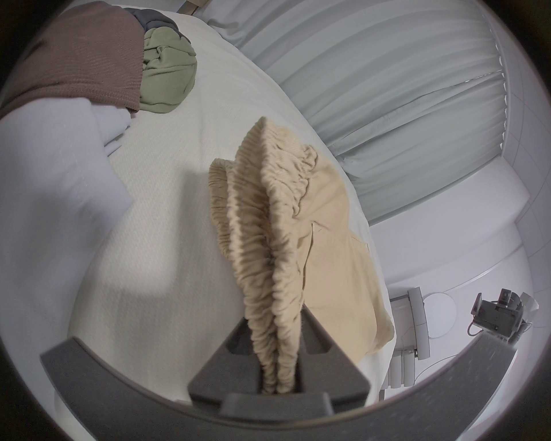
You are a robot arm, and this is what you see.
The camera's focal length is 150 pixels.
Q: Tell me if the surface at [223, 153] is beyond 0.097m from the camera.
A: Yes.
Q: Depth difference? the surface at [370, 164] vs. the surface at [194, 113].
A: 1.081m.
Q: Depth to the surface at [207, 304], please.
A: 0.079m.
